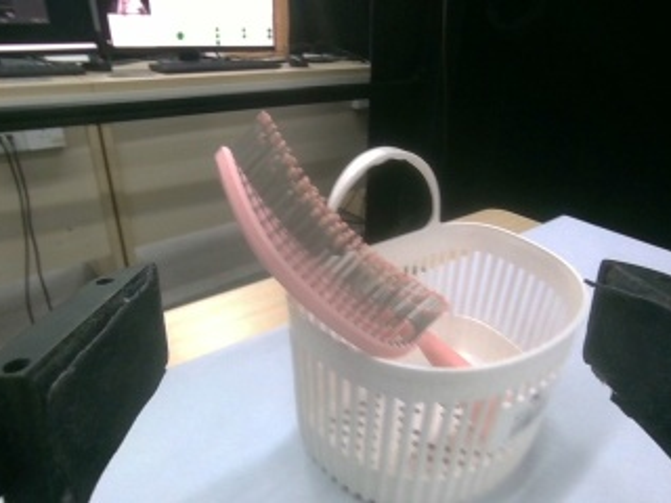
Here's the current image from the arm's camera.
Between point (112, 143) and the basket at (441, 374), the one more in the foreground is the basket at (441, 374).
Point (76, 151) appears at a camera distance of 1184 millimetres.
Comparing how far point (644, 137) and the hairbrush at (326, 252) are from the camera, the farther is point (644, 137).
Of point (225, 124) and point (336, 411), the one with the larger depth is point (225, 124).
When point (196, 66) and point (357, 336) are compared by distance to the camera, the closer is point (357, 336).
